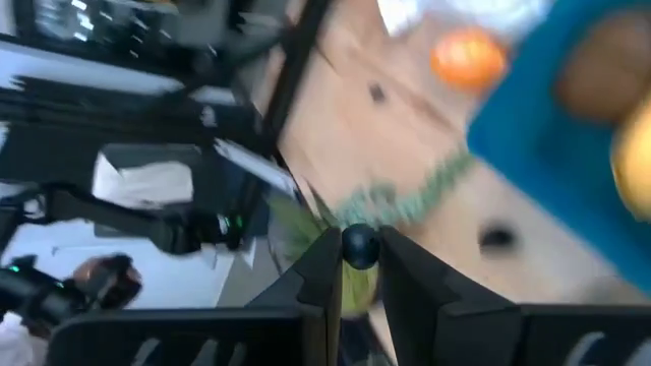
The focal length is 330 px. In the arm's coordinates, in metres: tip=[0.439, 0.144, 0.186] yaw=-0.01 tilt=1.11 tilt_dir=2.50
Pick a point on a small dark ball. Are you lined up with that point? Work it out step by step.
Small dark ball: at (360, 240)
Spot straight below the gripper: (363, 239)
Error right in the image ≈ 0.004 m
Error up in the image ≈ -0.001 m
Image right, in the arm's axes = (cos(yaw), sin(yaw)) = (cos(-0.01), sin(-0.01)) = (1.000, -0.010)
Image up, in the arm's axes = (-sin(yaw), cos(yaw)) = (0.010, 1.000)
Move = error right × image right + error up × image up = 0.004 × (1.000, -0.010) + (-0.001) × (0.010, 1.000) = (0.004, -0.001) m
Target = tip + move = (0.439, 0.144) + (0.004, -0.001) = (0.443, 0.143) m
Distance to move = √(0.004² + (-0.001)²) = 0.004 m
Lined up (within 0.02 m)? 0.004 < 0.02, so yes
